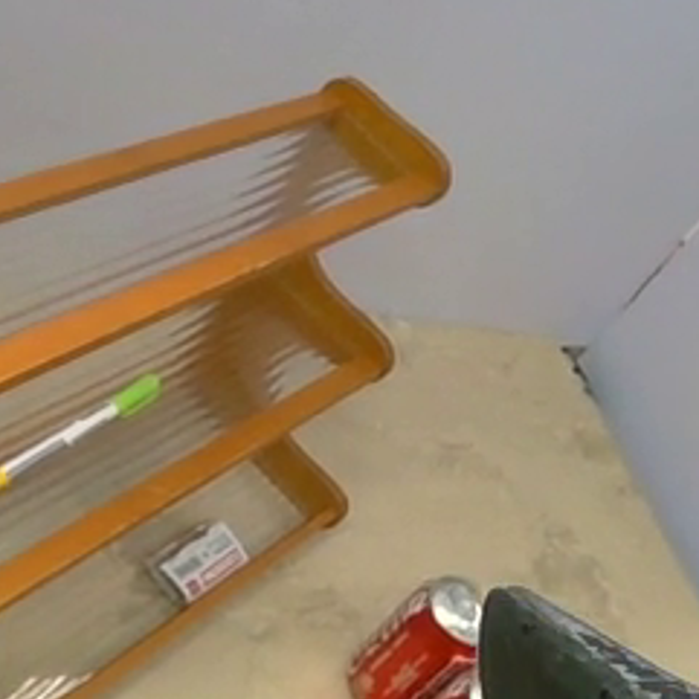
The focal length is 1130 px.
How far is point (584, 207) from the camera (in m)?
1.076
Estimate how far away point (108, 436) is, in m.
0.691
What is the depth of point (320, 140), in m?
0.762
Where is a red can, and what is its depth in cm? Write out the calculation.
Location: (419, 645)
Opposite edges: (388, 617), (448, 677)
Size in the image = sqrt((448 - 388)^2 + (677 - 617)^2) = 85 px
Physical size ≈ 5.7 cm
Distance from the camera = focal length * physical size / size in the image = 1130 * 5.7 / 85 = 75.8 cm
